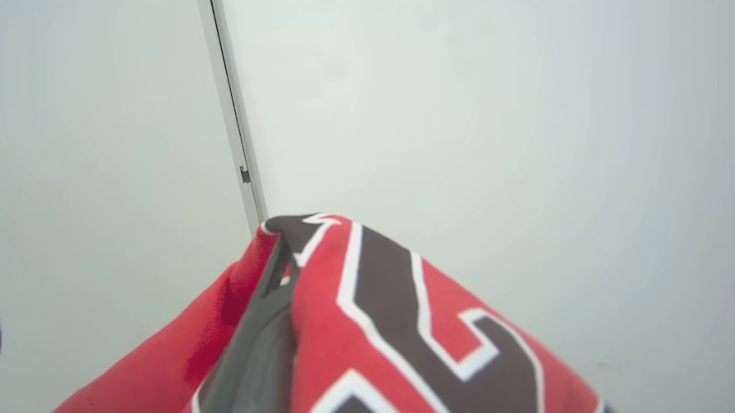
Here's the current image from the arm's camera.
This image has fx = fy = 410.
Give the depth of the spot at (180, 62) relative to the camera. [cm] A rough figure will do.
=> Roughly 76cm.
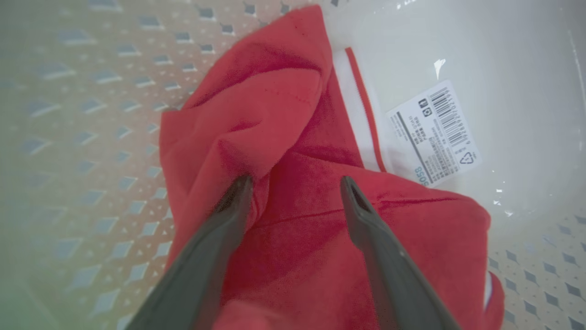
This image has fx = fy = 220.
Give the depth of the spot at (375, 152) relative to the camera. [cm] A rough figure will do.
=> Roughly 18cm.
